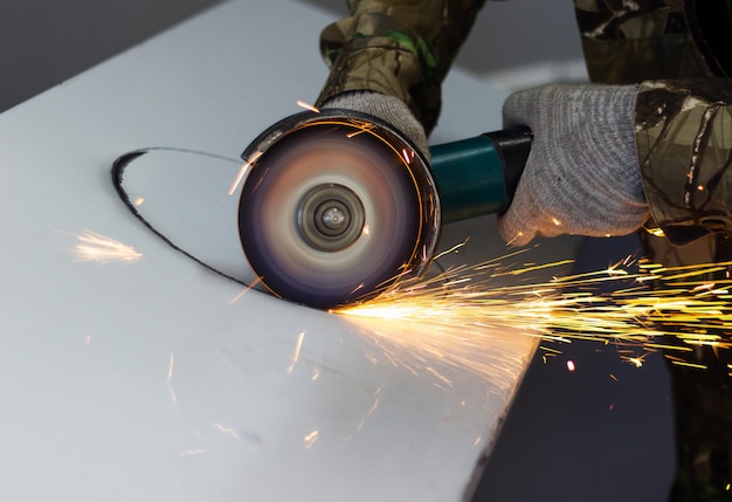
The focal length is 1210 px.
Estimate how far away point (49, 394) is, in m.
0.772
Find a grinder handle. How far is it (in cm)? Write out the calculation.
Pixel: (480, 172)
Edges: (441, 203), (531, 132)
Size in pixels = √((531 - 441)² + (203 - 132)²) = 115 px
Actual size ≈ 8.2 cm
Distance = focal length · actual size / size in pixels = 1210 · 8.2 / 115 = 86.3 cm
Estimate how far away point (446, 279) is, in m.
0.919
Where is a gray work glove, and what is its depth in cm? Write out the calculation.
Pixel: (575, 164)
Edges: (568, 233), (584, 86)
Size in pixels = √((584 - 568)² + (233 - 86)²) = 148 px
Actual size ≈ 10.4 cm
Distance = focal length · actual size / size in pixels = 1210 · 10.4 / 148 = 85.0 cm
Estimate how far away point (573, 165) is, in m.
0.843
